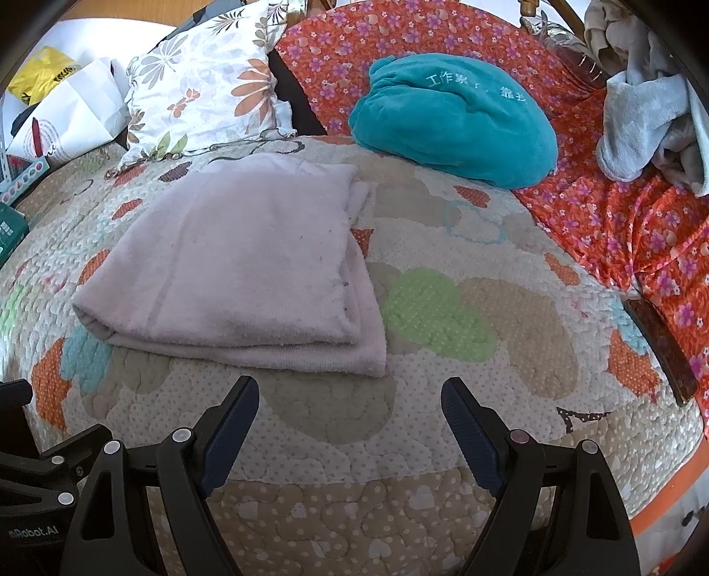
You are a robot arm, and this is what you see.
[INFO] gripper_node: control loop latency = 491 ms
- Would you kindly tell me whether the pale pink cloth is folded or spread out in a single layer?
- The pale pink cloth is folded.
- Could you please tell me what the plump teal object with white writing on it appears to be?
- It appears to be a soft cushion or pillow.
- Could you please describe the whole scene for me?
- A pale pink cloth lies folded on a patterned quilt, with two black gripper fingers in the foreground. Behind it are a floral cushion, a teal cushion with white writing and a red floral fabric. A dark, flat device rests near the right edge, and some bags are at the upper left.
- Distance of the heart-patterned quilt located at (487,336) from the lens? Answer in a sentence.
- The estimated depth of the heart-patterned quilt located at (487,336) from the camera is 180 mm.
- I'd like the distance from the camera to the spot at (259,80). Answer in a sentence.
- In camera coordinates, the spot at (259,80) has a depth of 382 mm.
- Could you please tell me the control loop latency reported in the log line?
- 491 ms
- How far away does the pale pink cloth located at (248,269) sit from the point where this was shot? Answer in a sentence.
- The distance from the camera to the pale pink cloth located at (248,269) is 163 mm.
